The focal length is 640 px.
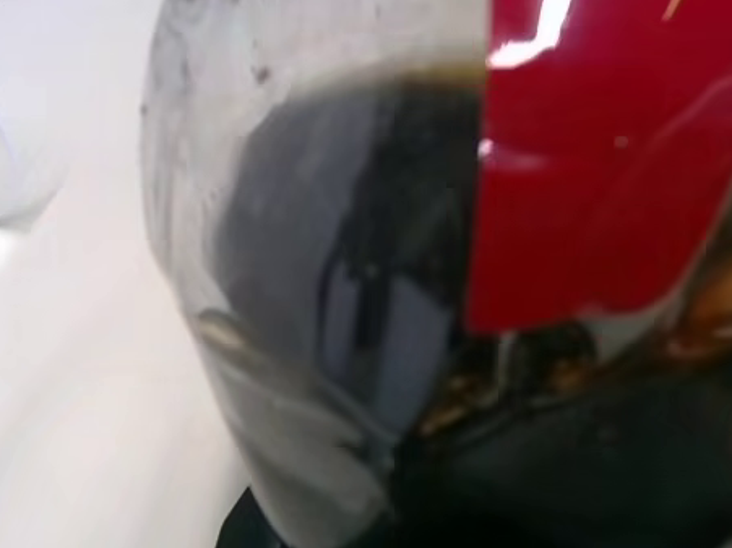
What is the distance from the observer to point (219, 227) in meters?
0.149

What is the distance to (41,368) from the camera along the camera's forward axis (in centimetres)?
16.8

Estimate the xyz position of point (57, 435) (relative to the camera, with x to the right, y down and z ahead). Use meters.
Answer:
(-0.074, 0.039, 0.153)

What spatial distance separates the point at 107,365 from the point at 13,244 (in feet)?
0.222

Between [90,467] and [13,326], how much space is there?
57 millimetres

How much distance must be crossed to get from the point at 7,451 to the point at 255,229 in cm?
8.0

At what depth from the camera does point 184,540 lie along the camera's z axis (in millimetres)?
132

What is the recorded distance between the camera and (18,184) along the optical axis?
22.8 cm

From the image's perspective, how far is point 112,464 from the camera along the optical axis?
14.6 centimetres

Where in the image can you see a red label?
[607, 122]

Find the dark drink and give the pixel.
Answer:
(364, 302)

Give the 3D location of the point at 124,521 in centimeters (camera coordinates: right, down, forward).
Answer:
(-5.2, 5.4, 13.6)

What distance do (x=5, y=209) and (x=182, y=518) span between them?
0.449ft

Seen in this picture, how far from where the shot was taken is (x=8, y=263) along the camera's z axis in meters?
0.200

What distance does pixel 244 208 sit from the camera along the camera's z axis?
149 millimetres

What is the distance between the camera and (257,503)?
0.227ft
